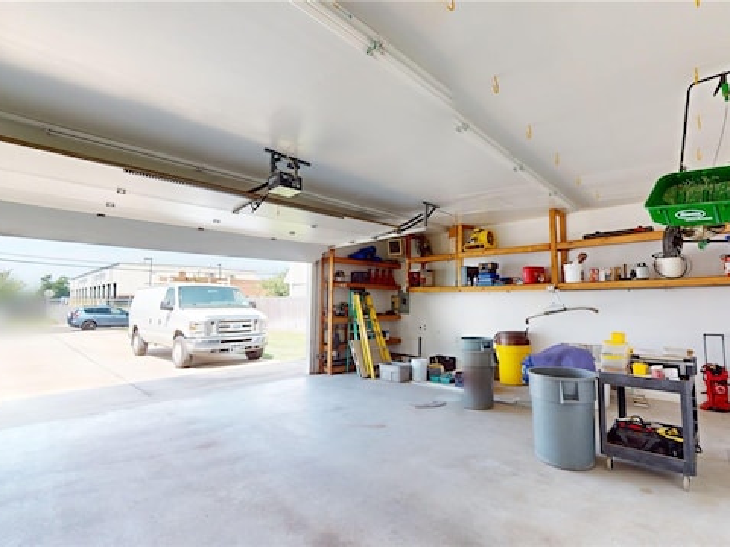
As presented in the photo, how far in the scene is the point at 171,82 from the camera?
2634 millimetres

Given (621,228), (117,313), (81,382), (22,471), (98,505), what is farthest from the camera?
(117,313)

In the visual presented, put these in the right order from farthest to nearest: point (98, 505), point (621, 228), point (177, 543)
point (621, 228) → point (98, 505) → point (177, 543)

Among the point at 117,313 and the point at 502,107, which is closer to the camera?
the point at 502,107

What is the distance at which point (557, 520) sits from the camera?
85.5 inches

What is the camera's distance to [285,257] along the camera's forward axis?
713 centimetres

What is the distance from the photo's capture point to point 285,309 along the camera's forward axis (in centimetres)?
1514

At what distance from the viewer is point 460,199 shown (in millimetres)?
5474

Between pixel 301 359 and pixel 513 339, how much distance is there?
17.0 feet

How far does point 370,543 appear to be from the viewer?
205 cm

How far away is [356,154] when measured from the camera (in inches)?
151

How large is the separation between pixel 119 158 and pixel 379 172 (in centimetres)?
270

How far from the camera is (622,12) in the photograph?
1.83m

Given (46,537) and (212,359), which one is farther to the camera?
(212,359)

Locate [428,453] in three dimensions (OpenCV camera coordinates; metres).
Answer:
(0.59, 1.63, 3.27)

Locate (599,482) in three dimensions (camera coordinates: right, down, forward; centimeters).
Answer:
(179, 158, 264)

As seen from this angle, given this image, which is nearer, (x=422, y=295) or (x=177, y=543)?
(x=177, y=543)

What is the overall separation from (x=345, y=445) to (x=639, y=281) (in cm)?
465

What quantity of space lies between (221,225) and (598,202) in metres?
5.86

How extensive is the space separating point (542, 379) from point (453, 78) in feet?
8.03

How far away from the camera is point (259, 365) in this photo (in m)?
8.33

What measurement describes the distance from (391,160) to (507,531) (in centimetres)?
337

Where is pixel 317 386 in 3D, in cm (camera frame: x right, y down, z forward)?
(-77, 190, 621)
